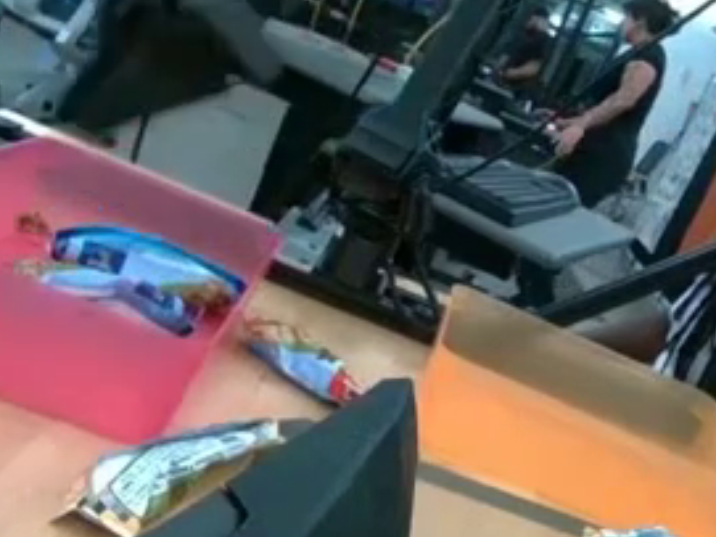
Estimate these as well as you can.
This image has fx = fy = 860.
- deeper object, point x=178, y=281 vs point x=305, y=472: Point x=178, y=281
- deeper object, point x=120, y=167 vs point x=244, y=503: Point x=120, y=167
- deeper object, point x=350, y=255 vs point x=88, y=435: Point x=350, y=255
